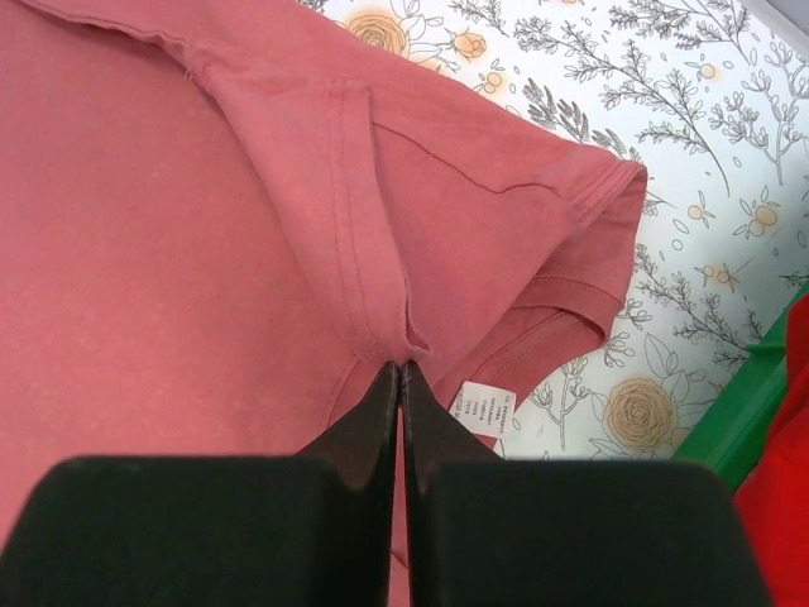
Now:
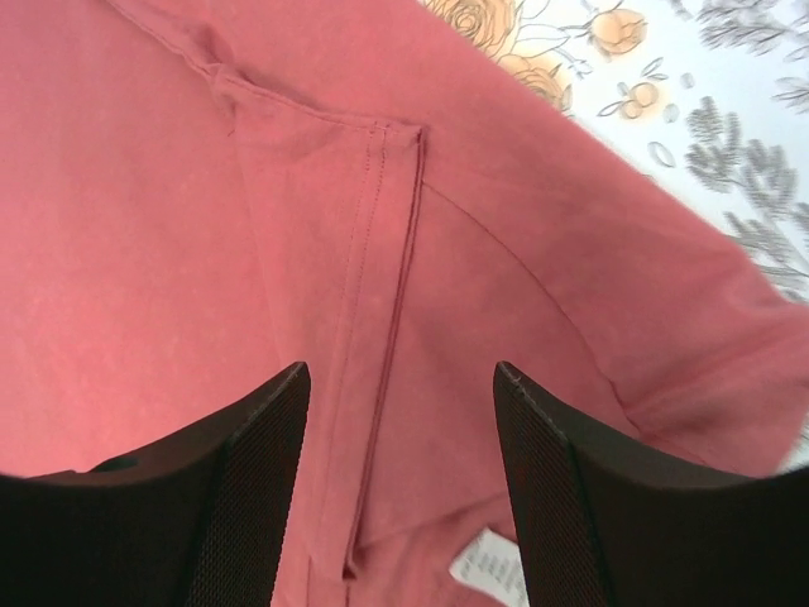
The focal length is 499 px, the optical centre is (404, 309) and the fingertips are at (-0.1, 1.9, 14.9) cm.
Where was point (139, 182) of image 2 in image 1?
[108, 173]
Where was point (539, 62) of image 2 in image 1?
[426, 64]
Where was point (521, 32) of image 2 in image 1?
[411, 47]
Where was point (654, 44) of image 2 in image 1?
[492, 51]
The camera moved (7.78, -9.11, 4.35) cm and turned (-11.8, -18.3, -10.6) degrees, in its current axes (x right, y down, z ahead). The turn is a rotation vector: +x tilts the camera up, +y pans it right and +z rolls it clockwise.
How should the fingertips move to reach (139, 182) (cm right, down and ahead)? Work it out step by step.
In image 1: (108, 173)
Lens distortion: small
Without the rotation = (108, 173) rotated by (11.8, 18.3, 10.6) degrees = (315, 41)
Parallax in x = 315 - 139 = 176 px
Pixels from centre = 315 - 404 = -89 px
Depth = (focal length * move right - pixels from centre * move ahead) / parallax = (499 * 7.78 - (-89) * 4.35) / 176 = (3882.22 - (-387.15)) / 176 = 4269.37 / 176 = 24.3 cm
Right of the camera ~ -13.1 cm
Down from the camera ~ -6.2 cm
From the fingertips = (right, down, depth) - fingertips = (-13.1, -6.2, 24.3) - (-0.1, 1.9, 14.9) = (-13.0, -8.1, 9.4) cm
Between the fingers? no
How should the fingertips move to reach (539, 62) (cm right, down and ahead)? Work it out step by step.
In image 1: (426, 64)
Lens distortion: small
Without the rotation = (426, 64) rotated by (11.8, 18.3, 10.6) degrees = (679, -85)
Parallax in y = -85 - 62 = -147 px
Pixels from centre = -85 - 309 = -394 px
Depth = (focal length * move down - pixels from centre * move ahead) / parallax = (499 * (-9.11) - (-394) * 4.35) / (-147) = (-4545.89 - (-1713.9)) / (-147) = -2831.99 / (-147) = 19.3 cm
Right of the camera = (x - centre x) * depth / focal length = (539 - 404) * 19.3 / 499 = 5.2 cm
Down from the camera = (y - centre y) * depth / focal length = (62 - 309) * 19.3 / 499 = -9.6 cm
From the fingertips = (right, down, depth) - fingertips = (5.2, -9.6, 19.3) - (-0.1, 1.9, 14.9) = (5.3, -11.5, 4.4) cm
Between the fingers? no
